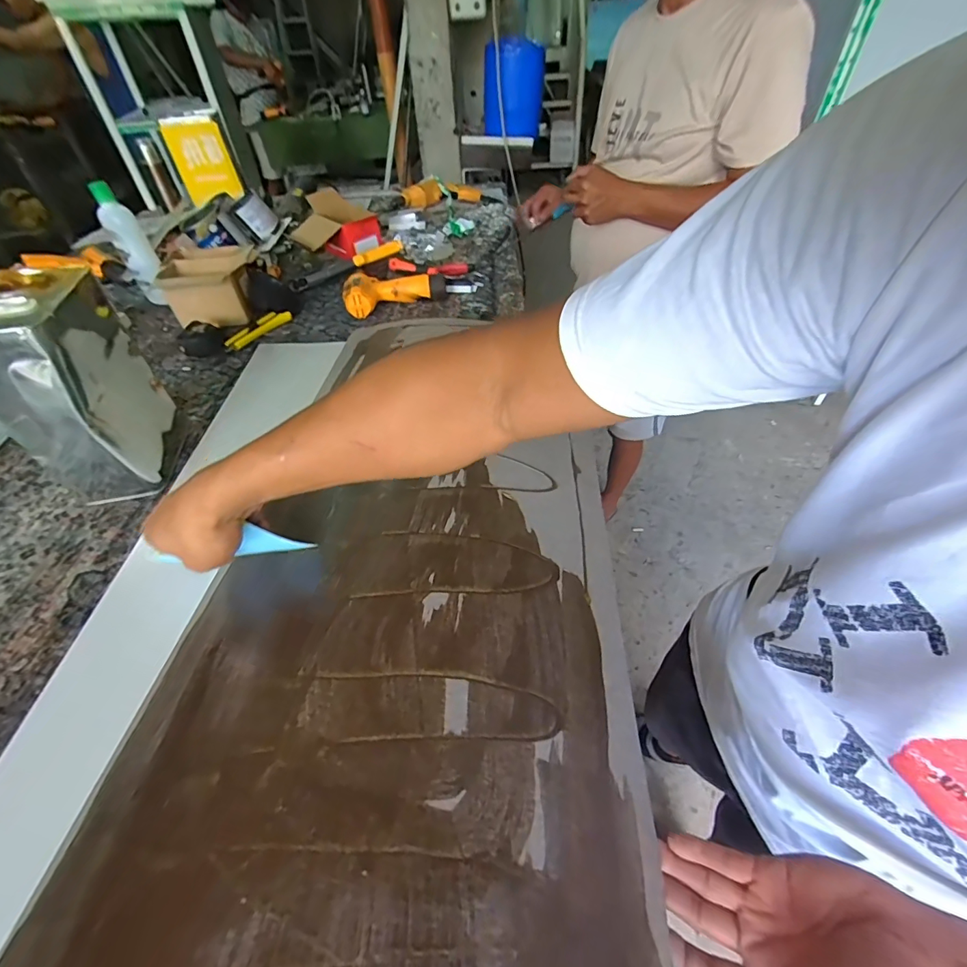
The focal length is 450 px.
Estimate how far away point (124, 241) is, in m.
0.873
